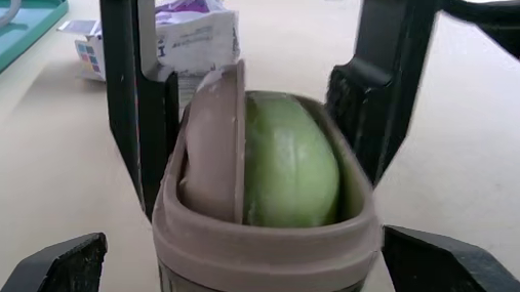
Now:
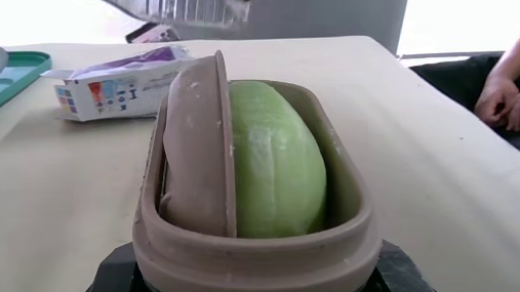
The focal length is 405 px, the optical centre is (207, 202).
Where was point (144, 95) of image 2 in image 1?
[173, 53]
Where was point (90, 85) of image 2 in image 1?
hidden
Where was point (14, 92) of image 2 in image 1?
[31, 42]
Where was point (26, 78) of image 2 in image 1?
[42, 24]
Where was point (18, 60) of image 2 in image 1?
[33, 2]
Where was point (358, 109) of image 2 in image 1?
hidden
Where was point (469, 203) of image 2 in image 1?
out of view
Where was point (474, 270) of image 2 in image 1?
out of view
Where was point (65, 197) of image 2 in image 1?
[91, 174]
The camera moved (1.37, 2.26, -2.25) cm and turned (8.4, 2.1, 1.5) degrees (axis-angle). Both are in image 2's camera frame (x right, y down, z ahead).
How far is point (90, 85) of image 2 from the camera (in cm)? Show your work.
Same point in image 1: hidden, so can't triangulate
Estimated depth ≈ 30.9 cm
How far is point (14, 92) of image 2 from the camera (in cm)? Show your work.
Same point in image 1: (31, 42)
Lens distortion: small
With the camera's turn undone = (31, 42) rotated by (-8.4, -2.1, -1.5) degrees = (18, 110)
Disparity in y = 110 − 92 = 18 px
Pixels from centre = 110 − 202 = -92 px
Depth = (focal length × move down − pixels from centre × move ahead) / disparity = (405 × 2.26 − (-92) × (-2.25)) / 18 = (915.3 − 207) / 18 = 708.3 / 18 = 39.3 cm
